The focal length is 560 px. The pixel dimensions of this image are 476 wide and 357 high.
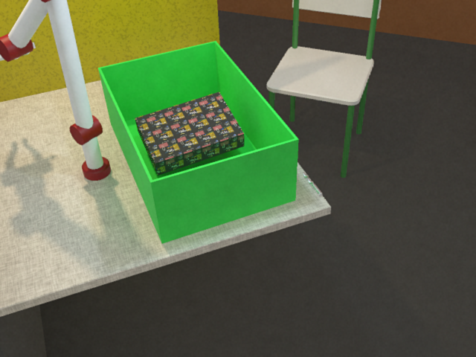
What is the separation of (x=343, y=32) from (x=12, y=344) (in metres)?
3.144

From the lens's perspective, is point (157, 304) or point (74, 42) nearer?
point (74, 42)

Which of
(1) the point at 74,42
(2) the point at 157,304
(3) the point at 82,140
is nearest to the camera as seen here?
(1) the point at 74,42

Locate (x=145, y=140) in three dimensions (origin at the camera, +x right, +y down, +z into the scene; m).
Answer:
(-0.272, -0.112, 1.638)

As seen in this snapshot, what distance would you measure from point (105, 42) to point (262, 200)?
0.933 meters

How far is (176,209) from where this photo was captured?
1436mm

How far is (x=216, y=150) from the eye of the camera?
1657mm

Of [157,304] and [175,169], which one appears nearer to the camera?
[175,169]

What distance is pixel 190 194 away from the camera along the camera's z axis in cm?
142.2

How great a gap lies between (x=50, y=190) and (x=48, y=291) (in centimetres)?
38.4

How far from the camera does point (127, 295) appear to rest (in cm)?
229.9

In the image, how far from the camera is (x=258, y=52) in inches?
148.94

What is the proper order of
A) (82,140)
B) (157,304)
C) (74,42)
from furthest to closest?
(157,304), (82,140), (74,42)

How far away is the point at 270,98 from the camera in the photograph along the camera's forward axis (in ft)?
8.692

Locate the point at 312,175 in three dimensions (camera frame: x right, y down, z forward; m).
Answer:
(0.374, -0.017, 2.822)

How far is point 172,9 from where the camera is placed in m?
2.061

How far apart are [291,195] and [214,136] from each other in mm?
286

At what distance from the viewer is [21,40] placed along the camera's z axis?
1415mm

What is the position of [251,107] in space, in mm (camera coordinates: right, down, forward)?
(42, -217, 1706)

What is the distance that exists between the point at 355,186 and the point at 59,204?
1572 mm

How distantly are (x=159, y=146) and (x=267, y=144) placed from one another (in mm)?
319

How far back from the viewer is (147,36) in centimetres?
209.1
